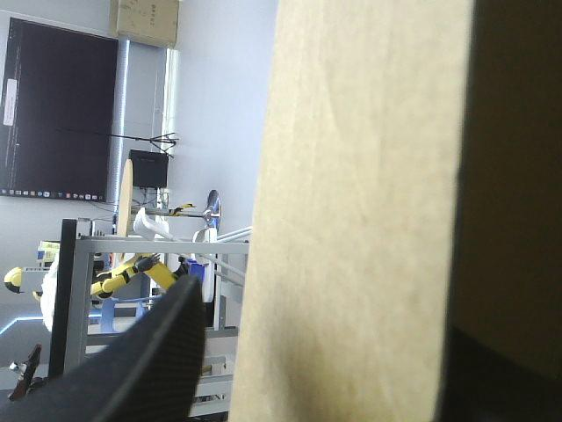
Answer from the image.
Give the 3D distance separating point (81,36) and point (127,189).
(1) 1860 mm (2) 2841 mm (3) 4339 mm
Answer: (2) 2841 mm
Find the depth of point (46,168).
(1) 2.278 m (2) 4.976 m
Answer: (2) 4.976 m
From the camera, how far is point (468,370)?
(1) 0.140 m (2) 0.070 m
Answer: (2) 0.070 m
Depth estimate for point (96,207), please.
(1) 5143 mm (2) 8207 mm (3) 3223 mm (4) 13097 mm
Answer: (1) 5143 mm
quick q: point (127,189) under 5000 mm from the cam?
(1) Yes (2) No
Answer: (1) Yes
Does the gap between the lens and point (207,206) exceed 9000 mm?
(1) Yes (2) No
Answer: (2) No
